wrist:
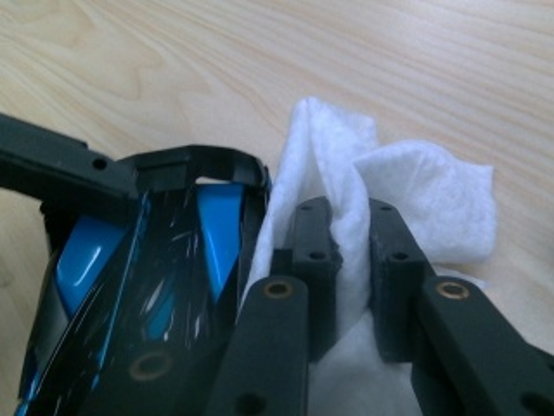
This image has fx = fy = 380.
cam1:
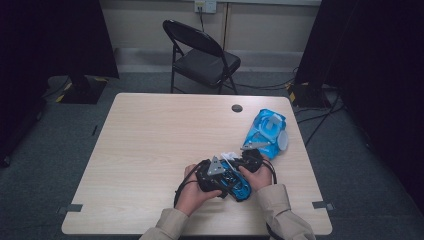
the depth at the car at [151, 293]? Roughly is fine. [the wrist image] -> About 0.10 m from the camera.
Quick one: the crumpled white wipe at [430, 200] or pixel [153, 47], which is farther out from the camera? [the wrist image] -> The more distant is pixel [153, 47].
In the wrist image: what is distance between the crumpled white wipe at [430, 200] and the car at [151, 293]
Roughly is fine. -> About 0.07 m apart.
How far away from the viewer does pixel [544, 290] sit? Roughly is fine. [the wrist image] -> Depth: 0.09 m.
